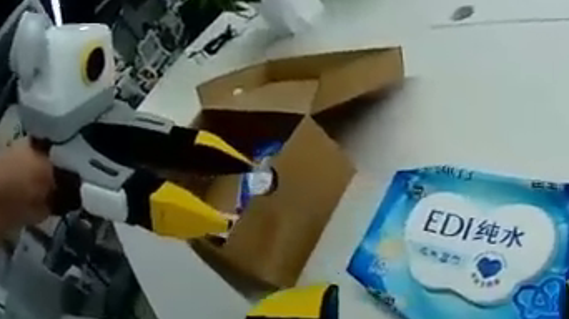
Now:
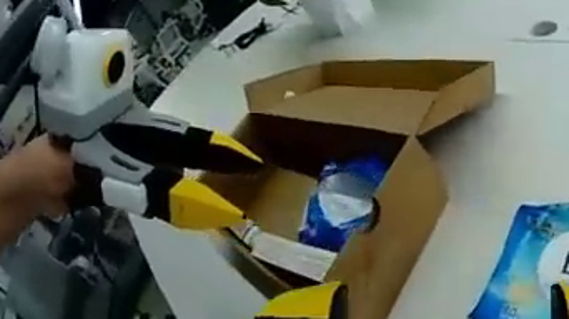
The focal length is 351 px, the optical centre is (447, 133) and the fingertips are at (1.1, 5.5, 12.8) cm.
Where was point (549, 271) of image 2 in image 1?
[414, 229]
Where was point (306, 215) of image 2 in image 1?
[240, 193]
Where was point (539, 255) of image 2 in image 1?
[408, 214]
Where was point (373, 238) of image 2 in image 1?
[273, 203]
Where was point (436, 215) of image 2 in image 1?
[344, 185]
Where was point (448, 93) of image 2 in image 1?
[336, 77]
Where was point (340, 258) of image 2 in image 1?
[242, 216]
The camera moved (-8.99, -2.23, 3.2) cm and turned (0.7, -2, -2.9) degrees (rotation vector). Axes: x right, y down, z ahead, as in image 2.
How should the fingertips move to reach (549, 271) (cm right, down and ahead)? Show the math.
Match in image 1: (414, 229)
Lens distortion: too large to triangulate
Estimated depth ≈ 22.1 cm
Right of the camera ≈ 7.0 cm
Down from the camera ≈ 9.5 cm
From the fingertips = (right, down, depth) - fingertips = (7.0, 9.5, 22.1) - (1.1, 5.5, 12.8) = (5.9, 4.0, 9.3) cm
Between the fingers? no
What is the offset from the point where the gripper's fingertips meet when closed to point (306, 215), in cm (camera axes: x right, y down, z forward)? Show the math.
Match in image 1: (240, 193)
Lens distortion: too large to triangulate
Estimated depth ≈ 33.1 cm
Right of the camera ≈ -14.4 cm
Down from the camera ≈ 8.4 cm
From the fingertips = (right, down, depth) - fingertips = (-14.4, 8.4, 33.1) - (1.1, 5.5, 12.8) = (-15.5, 2.9, 20.3) cm
Between the fingers? no
